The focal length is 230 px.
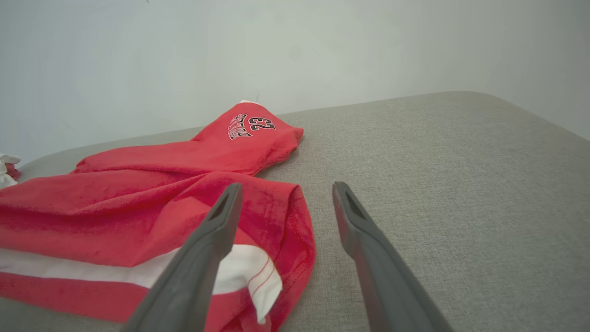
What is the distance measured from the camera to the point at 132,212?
0.20m

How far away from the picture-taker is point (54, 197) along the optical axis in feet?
0.64

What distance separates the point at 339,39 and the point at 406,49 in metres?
0.16

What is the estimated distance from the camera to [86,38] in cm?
52.1

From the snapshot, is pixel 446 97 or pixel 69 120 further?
pixel 69 120

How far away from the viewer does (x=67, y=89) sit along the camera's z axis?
0.59 meters

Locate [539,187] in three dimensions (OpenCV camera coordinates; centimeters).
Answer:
(22.1, 0.4, 19.7)

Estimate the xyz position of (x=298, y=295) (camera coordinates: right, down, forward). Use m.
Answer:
(0.002, 0.076, 0.152)

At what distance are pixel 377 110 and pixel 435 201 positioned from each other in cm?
22.8

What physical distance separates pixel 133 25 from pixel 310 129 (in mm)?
515

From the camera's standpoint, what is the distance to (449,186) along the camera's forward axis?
0.21 m

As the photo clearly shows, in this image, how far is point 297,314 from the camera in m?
0.15

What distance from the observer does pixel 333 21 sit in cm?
50.0

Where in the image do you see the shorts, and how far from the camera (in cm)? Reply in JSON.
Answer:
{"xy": [138, 198], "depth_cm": 20.5}

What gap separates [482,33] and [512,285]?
2.023 feet

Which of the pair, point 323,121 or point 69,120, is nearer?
point 323,121

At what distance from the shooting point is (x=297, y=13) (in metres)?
0.49

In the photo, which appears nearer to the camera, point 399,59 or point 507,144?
point 507,144
